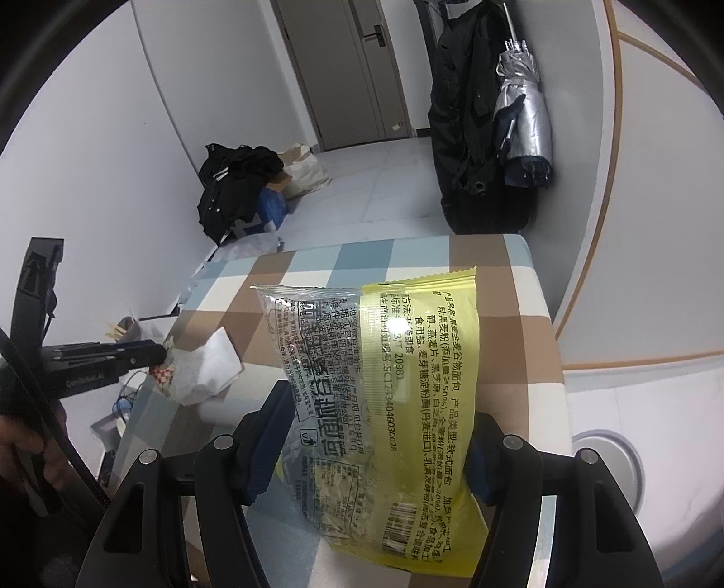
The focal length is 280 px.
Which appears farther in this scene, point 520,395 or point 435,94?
point 435,94

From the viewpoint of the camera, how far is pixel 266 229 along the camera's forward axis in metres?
1.303

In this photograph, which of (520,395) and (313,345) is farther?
(520,395)

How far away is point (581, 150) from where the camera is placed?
198 mm

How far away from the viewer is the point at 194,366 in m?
0.236

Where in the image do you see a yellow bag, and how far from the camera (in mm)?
(385,389), 87 mm

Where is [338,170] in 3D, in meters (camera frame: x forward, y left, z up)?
(1.736, 0.211, 0.974)

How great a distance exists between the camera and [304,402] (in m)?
0.100

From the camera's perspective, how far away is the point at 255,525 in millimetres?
145

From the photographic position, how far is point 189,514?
151 mm

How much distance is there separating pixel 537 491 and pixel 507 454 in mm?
17

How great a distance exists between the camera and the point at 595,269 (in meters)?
0.267

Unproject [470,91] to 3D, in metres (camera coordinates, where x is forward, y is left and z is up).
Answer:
(0.281, -0.142, 0.311)

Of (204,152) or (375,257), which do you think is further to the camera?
(204,152)

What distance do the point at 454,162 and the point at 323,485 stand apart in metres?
0.448

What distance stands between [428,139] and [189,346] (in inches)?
88.06

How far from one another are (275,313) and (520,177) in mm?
364

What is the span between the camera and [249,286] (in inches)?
12.76
